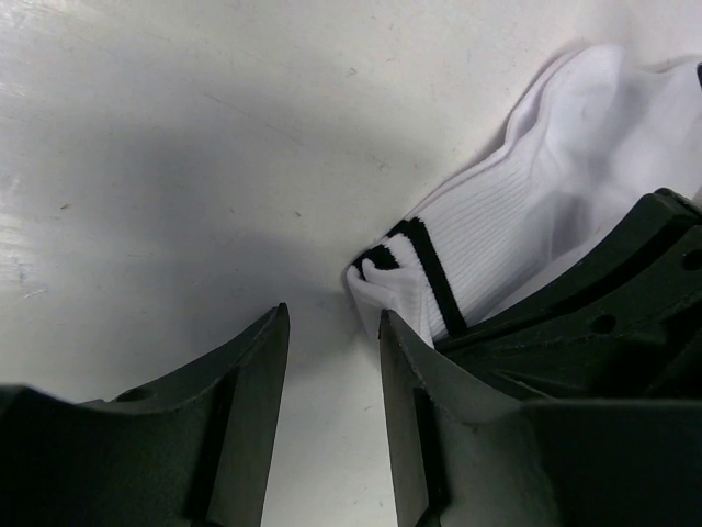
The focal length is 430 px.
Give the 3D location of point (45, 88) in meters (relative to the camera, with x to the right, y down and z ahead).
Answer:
(-0.070, -0.041, 0.098)

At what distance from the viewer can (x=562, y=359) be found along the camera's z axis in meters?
0.162

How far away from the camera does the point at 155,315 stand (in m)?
0.129

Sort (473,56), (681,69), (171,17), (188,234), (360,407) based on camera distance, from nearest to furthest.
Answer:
(171,17) < (188,234) < (473,56) < (360,407) < (681,69)

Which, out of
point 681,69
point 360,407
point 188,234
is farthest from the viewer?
point 681,69

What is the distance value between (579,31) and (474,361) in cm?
14.8

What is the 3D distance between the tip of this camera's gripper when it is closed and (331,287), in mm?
14

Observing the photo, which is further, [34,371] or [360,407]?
[360,407]

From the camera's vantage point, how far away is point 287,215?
0.461 feet

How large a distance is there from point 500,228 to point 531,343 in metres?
0.053

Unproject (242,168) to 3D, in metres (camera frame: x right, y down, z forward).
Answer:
(-0.032, -0.029, 0.128)

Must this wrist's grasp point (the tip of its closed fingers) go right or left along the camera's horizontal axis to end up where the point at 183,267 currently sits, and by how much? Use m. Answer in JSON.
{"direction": "left", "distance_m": 0.044}

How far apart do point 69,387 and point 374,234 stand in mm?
109

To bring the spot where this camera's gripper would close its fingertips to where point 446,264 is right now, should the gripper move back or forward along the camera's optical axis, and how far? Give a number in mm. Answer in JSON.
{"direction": "forward", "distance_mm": 30}

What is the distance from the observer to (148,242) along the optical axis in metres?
0.121

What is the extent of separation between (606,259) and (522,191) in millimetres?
44

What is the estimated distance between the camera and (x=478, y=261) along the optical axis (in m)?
0.189

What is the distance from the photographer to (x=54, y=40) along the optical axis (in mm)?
96

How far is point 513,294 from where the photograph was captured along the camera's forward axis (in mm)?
208

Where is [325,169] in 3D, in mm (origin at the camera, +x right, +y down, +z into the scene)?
(-8, -32, 142)

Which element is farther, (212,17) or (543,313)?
(543,313)

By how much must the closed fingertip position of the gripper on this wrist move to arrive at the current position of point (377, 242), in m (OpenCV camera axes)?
(0.017, -0.027, 0.014)

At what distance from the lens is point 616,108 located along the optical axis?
0.213 meters

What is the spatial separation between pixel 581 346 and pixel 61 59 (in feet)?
0.589

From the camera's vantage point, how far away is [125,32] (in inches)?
4.02

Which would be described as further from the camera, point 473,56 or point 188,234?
point 473,56
